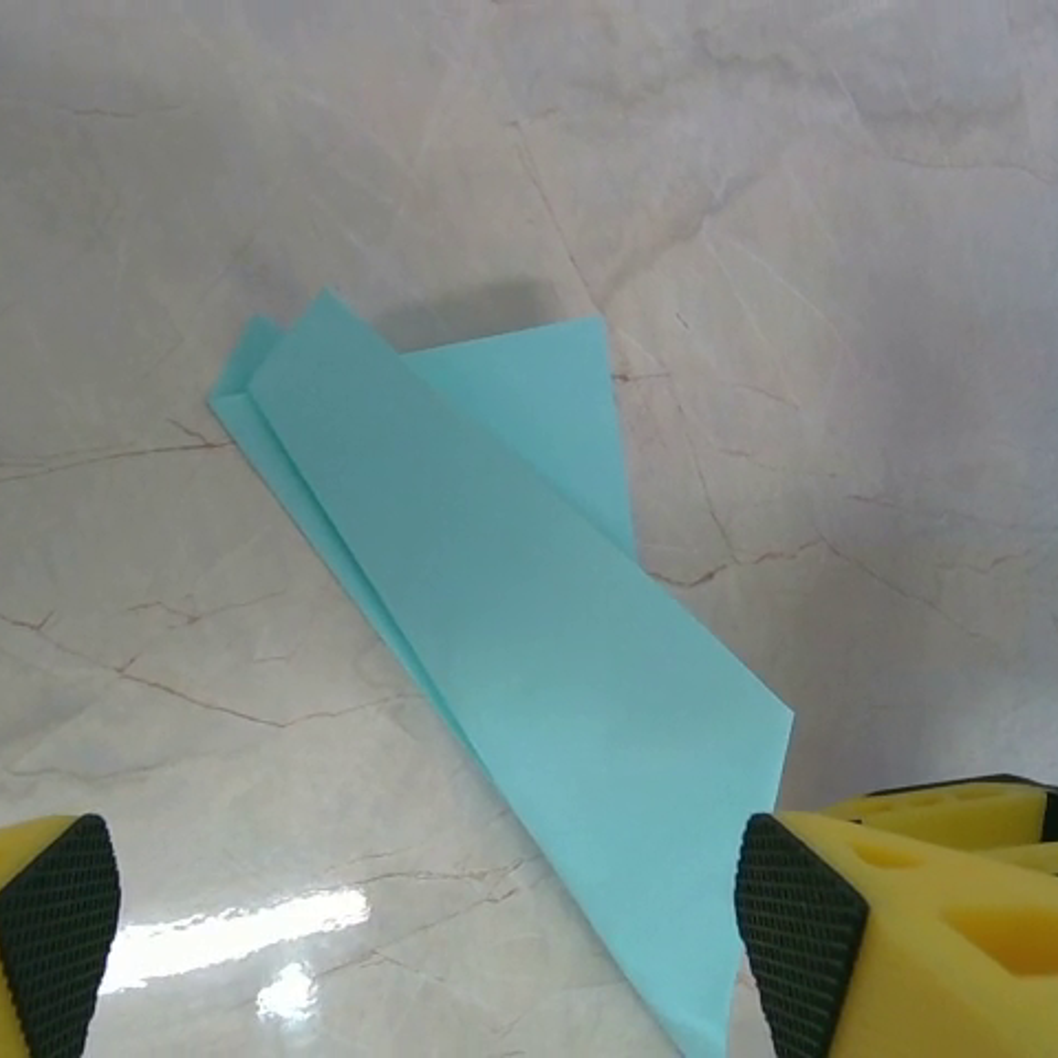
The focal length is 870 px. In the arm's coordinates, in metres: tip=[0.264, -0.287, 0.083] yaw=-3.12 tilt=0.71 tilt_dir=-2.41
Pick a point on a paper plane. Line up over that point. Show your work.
Paper plane: at (497, 618)
Spot straight below the gripper: (212, 736)
Gap right in the image ≈ 0.055 m
Gap up in the image ≈ 0.018 m
Image right, in the arm's axes = (cos(yaw), sin(yaw)) = (cos(-3.12), sin(-3.12)) = (-1.000, -0.022)
Image up, in the arm's axes = (-sin(yaw), cos(yaw)) = (0.022, -1.000)
Move = gap right × image right + gap up × image up = 0.055 × (-1.000, -0.022) + 0.018 × (0.022, -1.000) = (-0.055, -0.019) m
New position = tip + move = (0.264, -0.287) + (-0.055, -0.019) = (0.209, -0.306) m
Distance to move = √((-0.055)² + (-0.019)²) = 0.058 m
Lined up before the move (within 0.02 m)? 0.058 ≥ 0.02, so no
